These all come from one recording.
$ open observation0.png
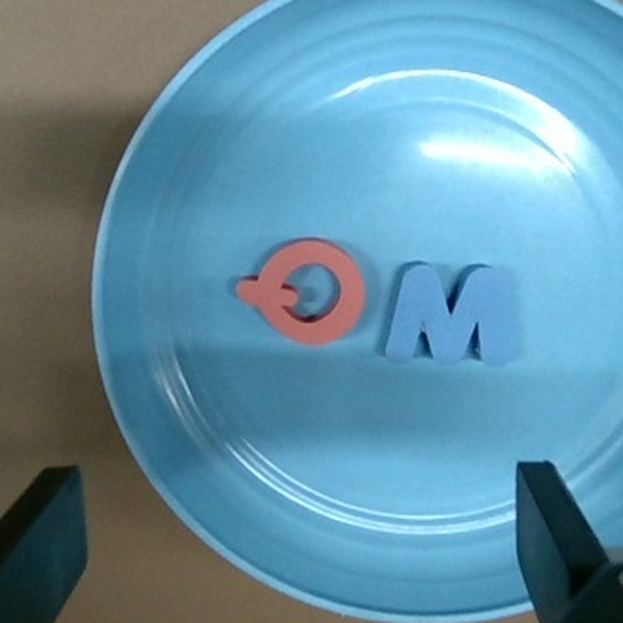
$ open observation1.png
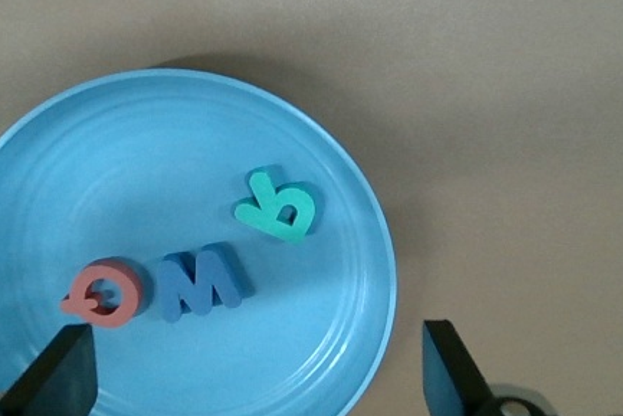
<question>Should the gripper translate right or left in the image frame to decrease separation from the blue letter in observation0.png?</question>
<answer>right</answer>
